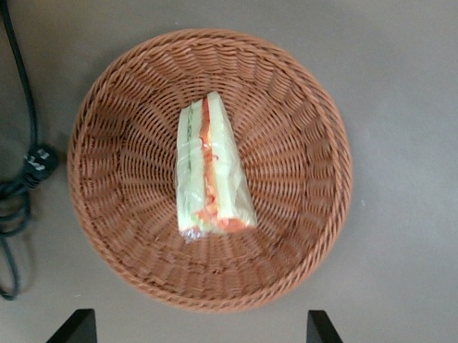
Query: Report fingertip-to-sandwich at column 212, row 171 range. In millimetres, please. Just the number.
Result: 170
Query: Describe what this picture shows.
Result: A plastic-wrapped sandwich lies in a round reddish-brown wicker basket on a grey surface, with a black cable to the left and two dark gripper fingers at the bottom edge.
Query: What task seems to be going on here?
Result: A gripper seems to be picking up a wrapped sandwich from a basket or placing it there.
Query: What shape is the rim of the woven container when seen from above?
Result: The rim is round.
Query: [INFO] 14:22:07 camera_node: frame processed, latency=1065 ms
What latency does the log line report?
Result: The log line reports a latency of 1065 ms.
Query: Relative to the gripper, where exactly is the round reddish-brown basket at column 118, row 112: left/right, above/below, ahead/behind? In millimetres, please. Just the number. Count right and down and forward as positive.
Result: -108, -108, +245
